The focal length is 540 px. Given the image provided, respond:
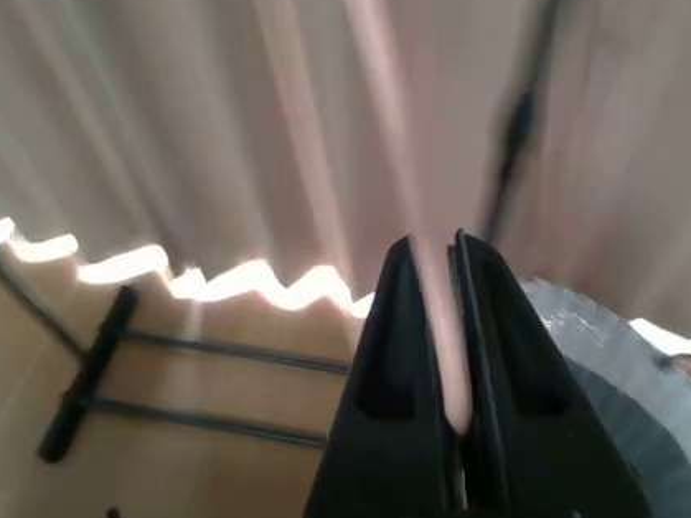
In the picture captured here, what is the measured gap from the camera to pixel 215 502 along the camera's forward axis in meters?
0.993

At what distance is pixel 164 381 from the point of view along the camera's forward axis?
111.5 cm

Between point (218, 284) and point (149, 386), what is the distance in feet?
0.822

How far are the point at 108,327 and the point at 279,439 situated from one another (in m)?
0.444

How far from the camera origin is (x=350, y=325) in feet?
3.791

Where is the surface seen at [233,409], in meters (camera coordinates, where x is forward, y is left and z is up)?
(1.080, 0.218, -0.299)

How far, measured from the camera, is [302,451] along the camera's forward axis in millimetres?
1033

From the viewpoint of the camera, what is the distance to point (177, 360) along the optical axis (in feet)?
3.719

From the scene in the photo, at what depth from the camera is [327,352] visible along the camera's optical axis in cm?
112.2

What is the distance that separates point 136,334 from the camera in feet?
3.841

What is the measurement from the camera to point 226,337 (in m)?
1.151

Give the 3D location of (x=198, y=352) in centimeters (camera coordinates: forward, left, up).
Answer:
(114.2, 29.9, -19.3)

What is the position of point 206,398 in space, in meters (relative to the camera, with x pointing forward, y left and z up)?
(1.094, 0.272, -0.278)

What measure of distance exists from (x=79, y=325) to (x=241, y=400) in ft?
1.295

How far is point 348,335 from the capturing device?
3.740ft
